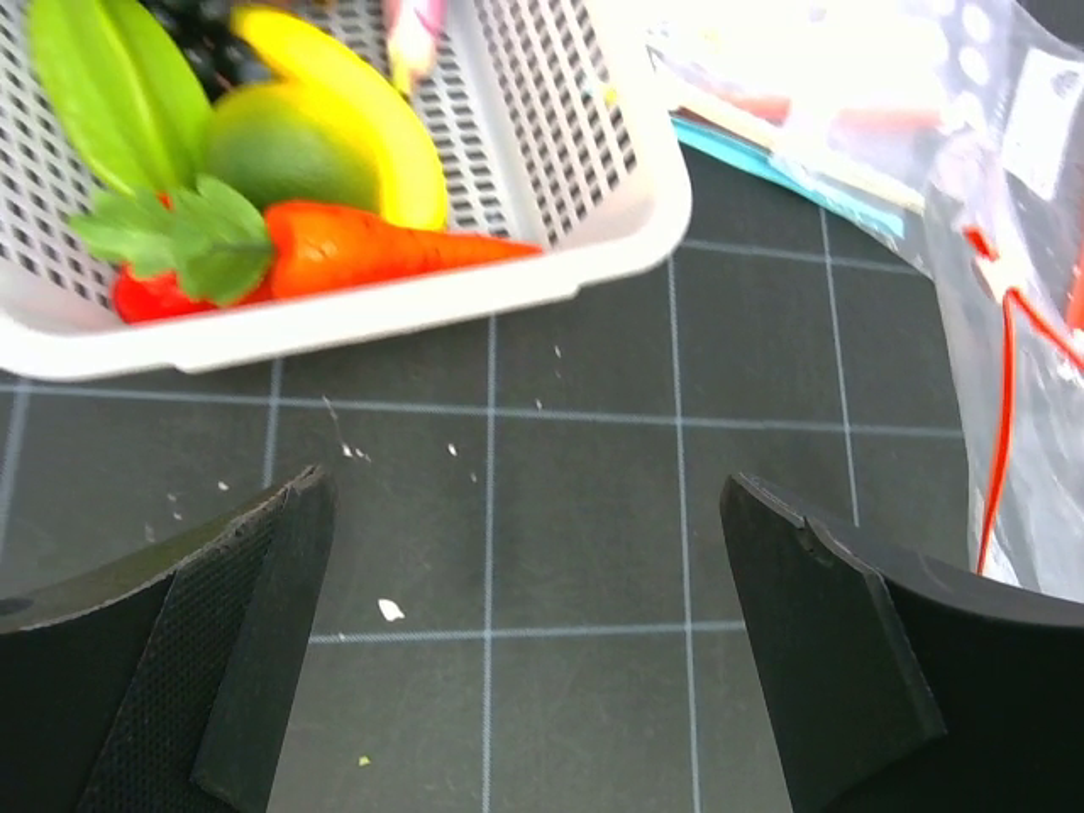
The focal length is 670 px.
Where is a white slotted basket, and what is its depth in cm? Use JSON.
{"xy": [563, 170], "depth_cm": 32.4}
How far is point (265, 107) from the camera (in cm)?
26.4
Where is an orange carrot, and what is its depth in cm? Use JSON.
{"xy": [329, 246], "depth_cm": 25.0}
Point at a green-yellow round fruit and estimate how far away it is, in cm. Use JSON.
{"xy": [283, 143], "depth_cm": 26.1}
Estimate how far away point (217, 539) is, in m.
0.101
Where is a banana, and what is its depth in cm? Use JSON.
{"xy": [292, 46], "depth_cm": 30.9}
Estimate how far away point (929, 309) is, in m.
0.426
